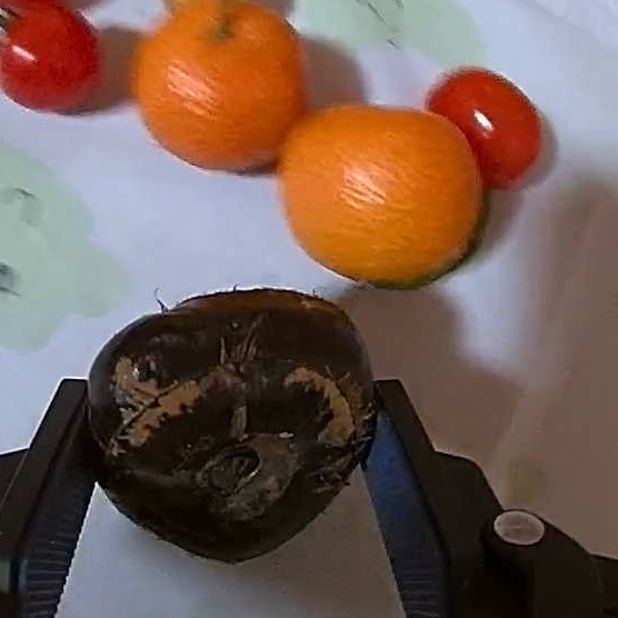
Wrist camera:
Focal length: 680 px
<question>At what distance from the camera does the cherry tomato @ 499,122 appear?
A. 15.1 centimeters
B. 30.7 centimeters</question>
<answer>A</answer>
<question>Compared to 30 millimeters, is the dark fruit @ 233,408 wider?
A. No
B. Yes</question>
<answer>B</answer>
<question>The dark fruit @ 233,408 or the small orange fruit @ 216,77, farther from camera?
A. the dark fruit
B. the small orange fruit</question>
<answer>B</answer>
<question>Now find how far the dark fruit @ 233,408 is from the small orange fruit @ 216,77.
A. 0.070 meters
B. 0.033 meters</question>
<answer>A</answer>
